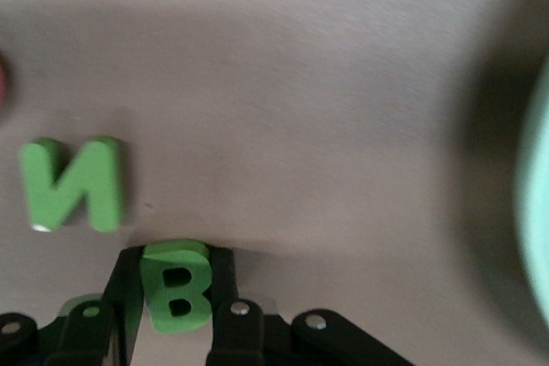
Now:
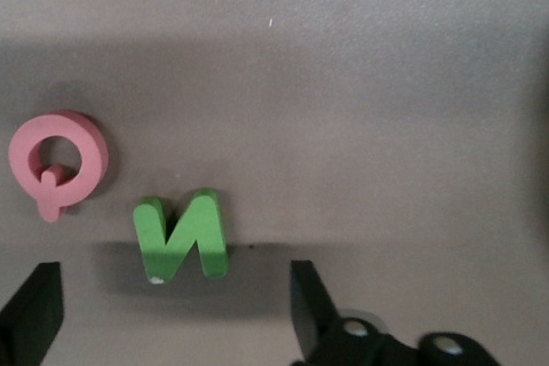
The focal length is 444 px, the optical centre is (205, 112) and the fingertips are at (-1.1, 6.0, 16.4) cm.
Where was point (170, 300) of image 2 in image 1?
[55, 256]
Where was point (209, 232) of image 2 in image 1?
[101, 182]
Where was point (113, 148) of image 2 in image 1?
[11, 80]
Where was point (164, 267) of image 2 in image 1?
[48, 212]
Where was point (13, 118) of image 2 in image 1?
out of view
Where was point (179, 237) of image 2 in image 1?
[67, 183]
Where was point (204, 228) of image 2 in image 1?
[95, 176]
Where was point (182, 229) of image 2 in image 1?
[71, 174]
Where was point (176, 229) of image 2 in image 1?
[64, 173]
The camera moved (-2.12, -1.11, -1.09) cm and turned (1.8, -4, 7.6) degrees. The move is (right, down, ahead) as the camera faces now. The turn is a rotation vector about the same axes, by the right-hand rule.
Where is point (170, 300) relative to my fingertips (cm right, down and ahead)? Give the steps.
Match in image 1: (55, 256)
Lens distortion: small
With the camera's turn undone = (55, 256) rotated by (-1.8, 4, -7.6) degrees = (108, 285)
Disparity in x = 108 − 170 = -62 px
Pixels from centre = 108 − 205 = -97 px
Depth = (focal length × move right − pixels from centre × move ahead) / disparity = (444 × (-2.12) − (-97) × (-1.09)) / (-62) = (-941.28 − 105.73) / (-62) = -1047.01 / (-62) = 16.9 cm
Right of the camera = (x − centre x) × depth / focal length = (170 − 205) × 16.9 / 444 = -1.3 cm
Down from the camera = (y − centre y) × depth / focal length = (300 − 112) × 16.9 / 444 = 7.2 cm
Offset = (right, down, depth) − fingertips = (-1.3, 7.2, 16.9) − (-1.1, 6.0, 16.4) = (-0.2, 1.2, 0.5) cm
Between the fingers? maybe
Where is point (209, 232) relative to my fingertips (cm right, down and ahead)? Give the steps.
Match in image 1: (101, 182)
Lens distortion: small
With the camera's turn undone = (101, 182) rotated by (-1.8, 4, -7.6) degrees = (144, 206)
Disparity in x = 144 − 209 = -65 px
Pixels from centre = 144 − 205 = -61 px
Depth = (focal length × move right − pixels from centre × move ahead) / disparity = (444 × (-2.12) − (-61) × (-1.09)) / (-65) = (-941.28 − 66.49) / (-65) = -1007.77 / (-65) = 15.5 cm
Right of the camera = (x − centre x) × depth / focal length = (209 − 205) × 15.5 / 444 = 0.1 cm
Down from the camera = (y − centre y) × depth / focal length = (232 − 112) × 15.5 / 444 = 4.2 cm
Offset = (right, down, depth) − fingertips = (0.1, 4.2, 15.5) − (-1.1, 6.0, 16.4) = (1.2, -1.8, -0.9) cm
Between the fingers? no
